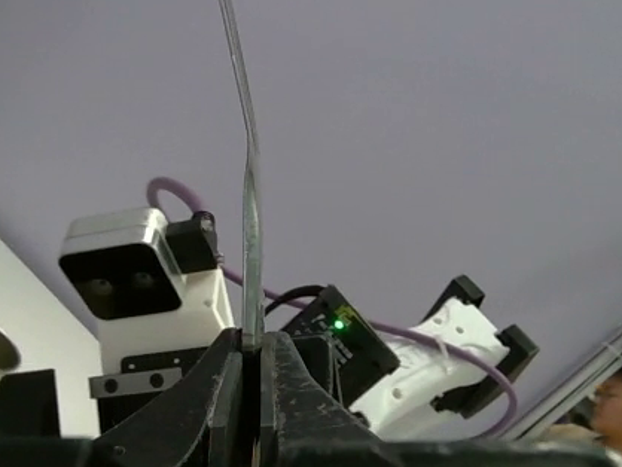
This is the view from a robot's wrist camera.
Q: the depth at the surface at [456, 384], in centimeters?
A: 48.6 centimetres
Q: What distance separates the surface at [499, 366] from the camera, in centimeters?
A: 50.7 centimetres
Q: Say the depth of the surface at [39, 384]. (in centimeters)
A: 22.9 centimetres
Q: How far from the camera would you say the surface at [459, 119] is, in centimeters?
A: 84.6 centimetres
